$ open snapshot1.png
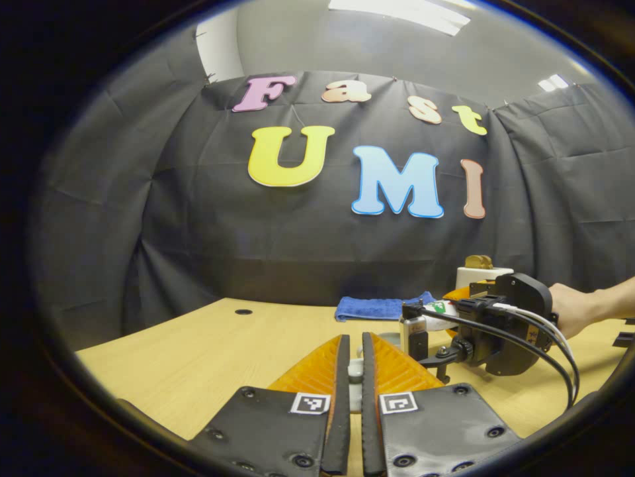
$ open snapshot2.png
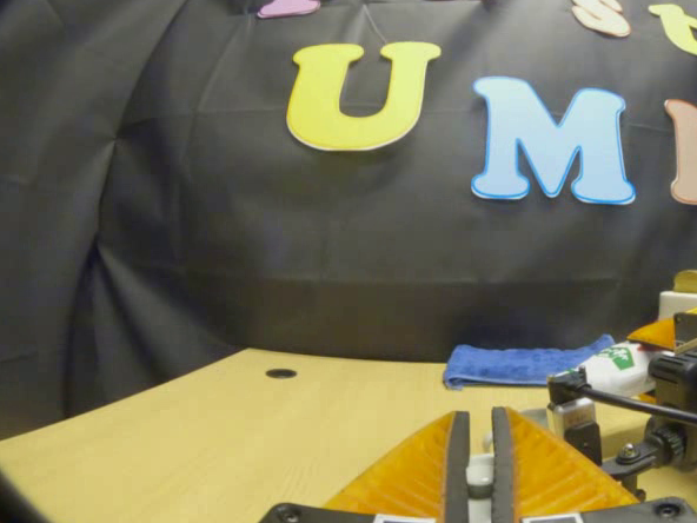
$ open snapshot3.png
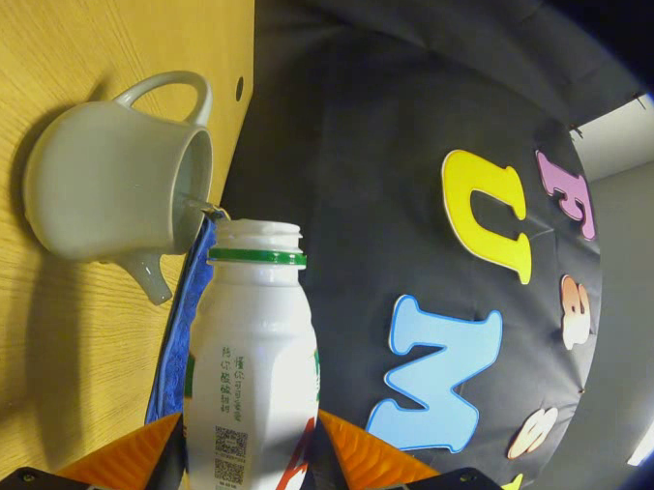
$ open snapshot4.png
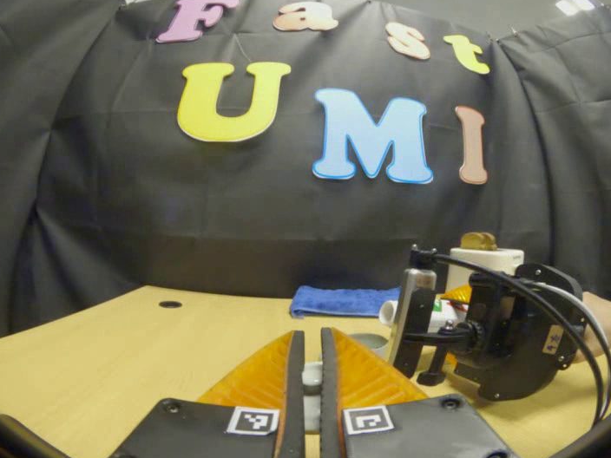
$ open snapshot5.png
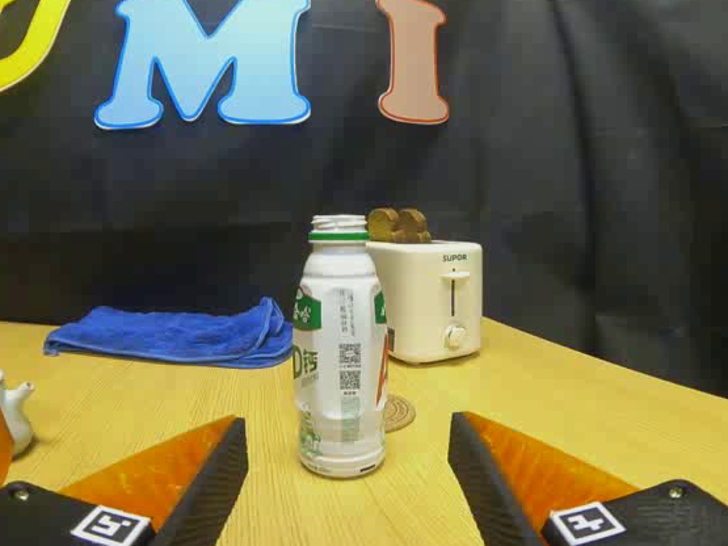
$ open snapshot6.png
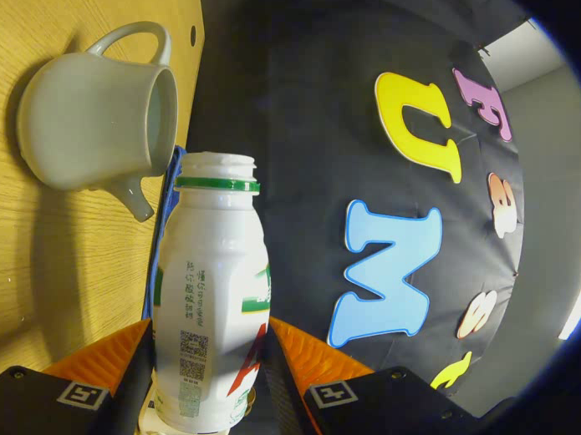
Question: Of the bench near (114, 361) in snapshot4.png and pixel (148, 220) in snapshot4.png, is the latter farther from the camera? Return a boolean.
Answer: True

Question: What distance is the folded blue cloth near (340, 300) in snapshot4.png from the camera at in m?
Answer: 0.684

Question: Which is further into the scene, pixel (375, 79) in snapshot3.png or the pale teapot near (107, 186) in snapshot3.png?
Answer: pixel (375, 79) in snapshot3.png

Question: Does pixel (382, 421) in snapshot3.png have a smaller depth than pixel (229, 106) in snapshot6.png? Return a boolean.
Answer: True

